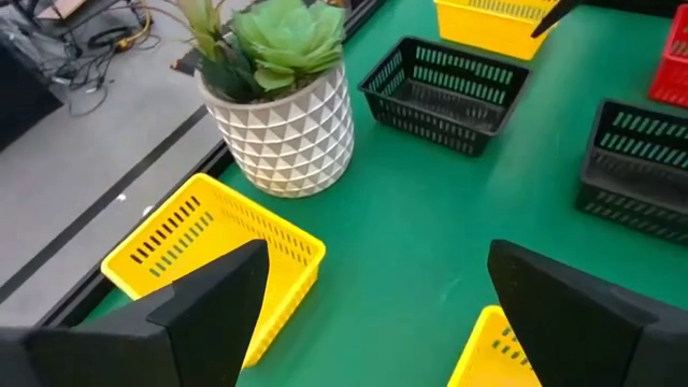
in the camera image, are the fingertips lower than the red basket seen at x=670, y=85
yes

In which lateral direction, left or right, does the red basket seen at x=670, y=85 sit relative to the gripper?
right

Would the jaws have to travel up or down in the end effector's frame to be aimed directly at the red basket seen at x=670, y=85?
up

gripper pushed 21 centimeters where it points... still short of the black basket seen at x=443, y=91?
yes

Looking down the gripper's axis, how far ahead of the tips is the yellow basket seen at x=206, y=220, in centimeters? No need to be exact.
22

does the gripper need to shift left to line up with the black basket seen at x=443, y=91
no

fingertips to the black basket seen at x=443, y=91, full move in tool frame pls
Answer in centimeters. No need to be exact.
11 right, 3 up, 35 forward

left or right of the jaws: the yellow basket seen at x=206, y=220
left

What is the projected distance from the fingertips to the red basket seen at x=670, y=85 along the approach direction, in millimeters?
291

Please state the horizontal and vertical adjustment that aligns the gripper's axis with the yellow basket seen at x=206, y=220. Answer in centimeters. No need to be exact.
15 left, 9 down

